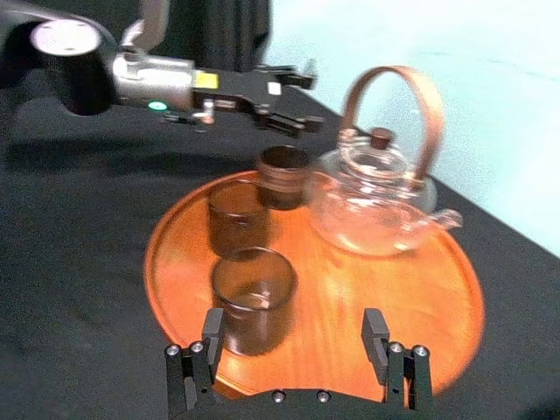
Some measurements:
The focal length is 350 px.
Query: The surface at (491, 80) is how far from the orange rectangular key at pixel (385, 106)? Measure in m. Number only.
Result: orange rectangular key not visible
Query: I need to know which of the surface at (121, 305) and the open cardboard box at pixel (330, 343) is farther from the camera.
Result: not found
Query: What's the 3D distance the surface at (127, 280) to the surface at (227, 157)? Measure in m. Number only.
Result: 0.275
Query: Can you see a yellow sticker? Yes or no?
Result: yes
